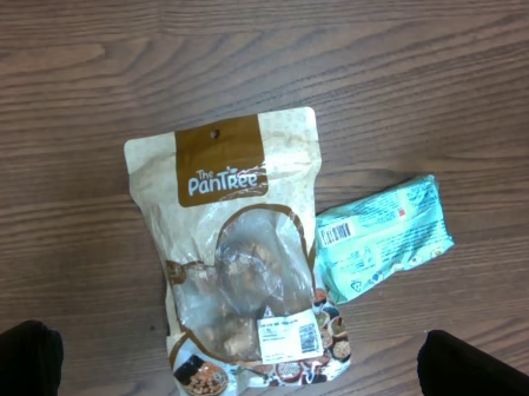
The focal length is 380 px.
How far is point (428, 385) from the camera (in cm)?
9.1
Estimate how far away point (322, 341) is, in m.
0.305
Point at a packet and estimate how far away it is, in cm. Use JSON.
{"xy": [222, 175], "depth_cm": 29.0}
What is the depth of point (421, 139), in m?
0.342
